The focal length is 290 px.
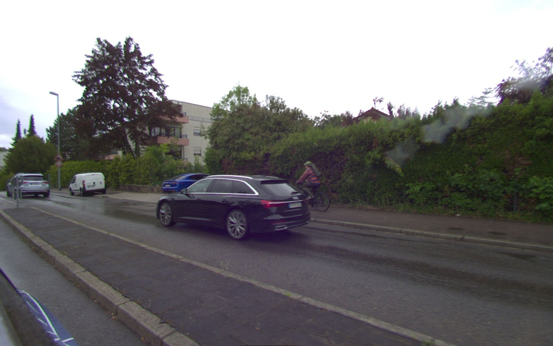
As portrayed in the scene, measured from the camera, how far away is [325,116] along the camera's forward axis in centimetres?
6653

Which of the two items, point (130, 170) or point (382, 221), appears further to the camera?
point (130, 170)

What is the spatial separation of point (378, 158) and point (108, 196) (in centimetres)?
1954

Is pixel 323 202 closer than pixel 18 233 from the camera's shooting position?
Yes

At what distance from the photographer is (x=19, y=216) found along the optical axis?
9.98 m

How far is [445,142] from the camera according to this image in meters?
8.85

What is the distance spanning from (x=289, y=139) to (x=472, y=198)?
725 cm

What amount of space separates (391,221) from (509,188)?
132 inches

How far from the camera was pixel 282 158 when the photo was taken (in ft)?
42.0

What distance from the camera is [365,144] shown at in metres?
10.5

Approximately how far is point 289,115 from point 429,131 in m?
7.25

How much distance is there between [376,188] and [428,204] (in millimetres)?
1740

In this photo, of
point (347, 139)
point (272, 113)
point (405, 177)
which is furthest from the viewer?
point (272, 113)

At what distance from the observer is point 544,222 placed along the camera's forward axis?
741 cm

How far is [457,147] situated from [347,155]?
139 inches

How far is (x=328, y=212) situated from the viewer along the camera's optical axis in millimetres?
6176

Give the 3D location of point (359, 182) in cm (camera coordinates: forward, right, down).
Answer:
(1078, 328, 37)

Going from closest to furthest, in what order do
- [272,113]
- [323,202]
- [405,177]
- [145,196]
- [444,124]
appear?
[323,202]
[444,124]
[405,177]
[272,113]
[145,196]

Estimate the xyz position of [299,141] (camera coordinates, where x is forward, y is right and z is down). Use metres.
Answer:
(12.21, 1.15, -1.27)

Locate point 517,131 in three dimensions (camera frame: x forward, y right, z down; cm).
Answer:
(773, 659, -107)

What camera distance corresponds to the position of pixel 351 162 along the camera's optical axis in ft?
35.3

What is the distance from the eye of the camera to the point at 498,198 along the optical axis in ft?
27.4

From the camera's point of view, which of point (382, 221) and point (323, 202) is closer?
point (323, 202)
